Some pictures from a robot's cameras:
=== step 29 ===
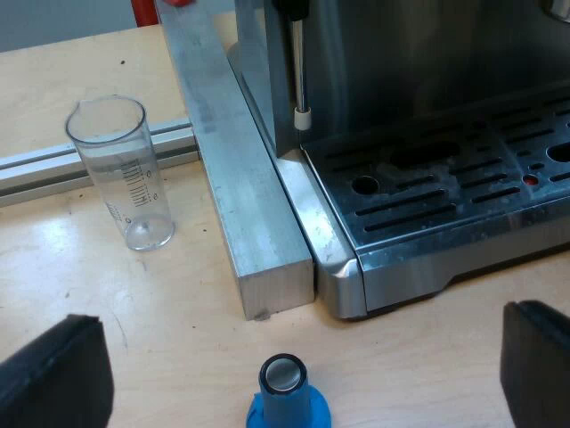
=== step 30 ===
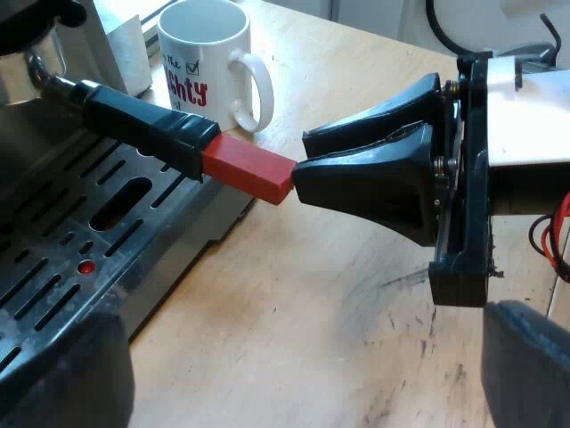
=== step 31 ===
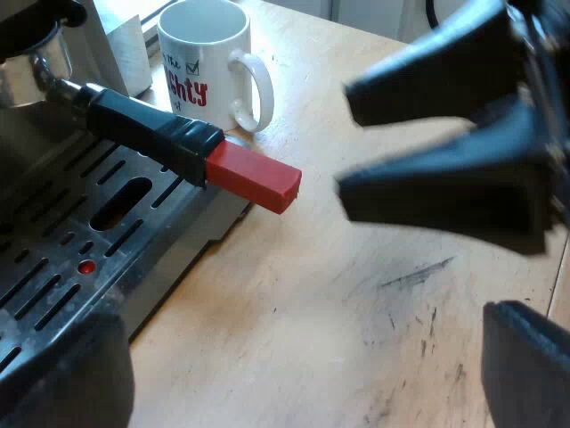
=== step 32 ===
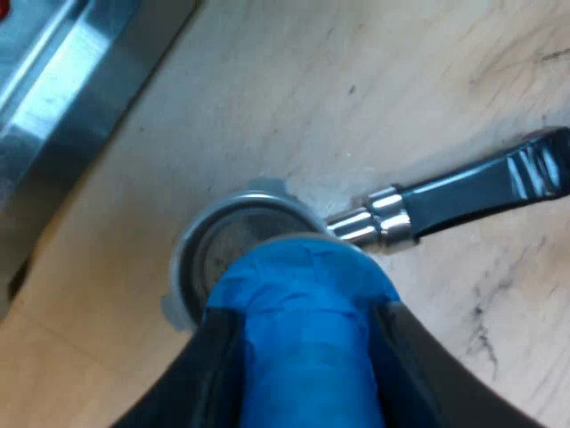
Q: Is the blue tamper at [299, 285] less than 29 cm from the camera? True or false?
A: true
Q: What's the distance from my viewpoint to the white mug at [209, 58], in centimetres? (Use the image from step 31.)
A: 46.0 cm from the camera.
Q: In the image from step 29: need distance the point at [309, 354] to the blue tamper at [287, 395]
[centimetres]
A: The distance is about 9.3 cm.
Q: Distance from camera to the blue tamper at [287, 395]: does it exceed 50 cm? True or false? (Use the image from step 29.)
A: false
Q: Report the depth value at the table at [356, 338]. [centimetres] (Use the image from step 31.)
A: Roughly 38.2 cm from the viewpoint.
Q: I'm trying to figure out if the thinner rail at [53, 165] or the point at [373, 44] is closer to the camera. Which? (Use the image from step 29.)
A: Should be the point at [373, 44].
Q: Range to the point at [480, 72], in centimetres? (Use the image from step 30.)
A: The camera is 22.7 cm from the point at [480, 72].
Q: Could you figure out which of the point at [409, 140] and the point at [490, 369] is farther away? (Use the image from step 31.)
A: the point at [409, 140]
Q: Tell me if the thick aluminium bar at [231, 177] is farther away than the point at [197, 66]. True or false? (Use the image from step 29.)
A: false
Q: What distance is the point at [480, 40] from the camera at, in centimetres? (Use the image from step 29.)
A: Roughly 40.4 cm.
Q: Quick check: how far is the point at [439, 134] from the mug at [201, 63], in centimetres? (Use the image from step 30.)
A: That's roughly 28.0 cm.
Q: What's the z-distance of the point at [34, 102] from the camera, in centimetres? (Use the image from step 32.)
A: Depth: 16.5 cm.
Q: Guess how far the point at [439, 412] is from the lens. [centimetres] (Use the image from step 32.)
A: Roughly 7.7 cm from the viewpoint.
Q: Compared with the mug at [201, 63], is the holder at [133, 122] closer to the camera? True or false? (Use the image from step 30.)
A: true
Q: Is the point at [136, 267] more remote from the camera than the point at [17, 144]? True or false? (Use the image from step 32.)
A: true
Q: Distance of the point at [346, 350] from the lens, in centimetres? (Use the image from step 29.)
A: Estimated at 36.5 cm.
